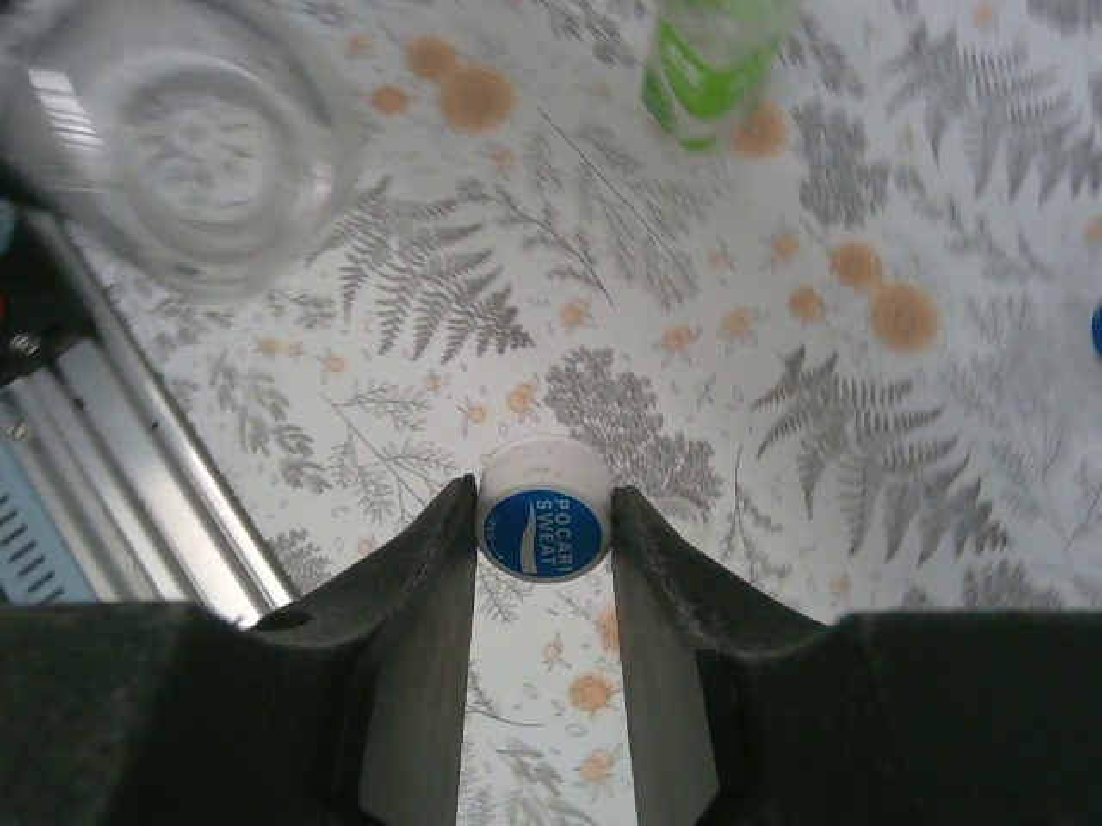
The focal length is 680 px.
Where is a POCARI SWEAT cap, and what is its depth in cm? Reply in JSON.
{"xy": [544, 534], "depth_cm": 13.9}
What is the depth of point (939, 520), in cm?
37.2
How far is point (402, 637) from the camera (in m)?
0.073
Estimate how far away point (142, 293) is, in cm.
40.8
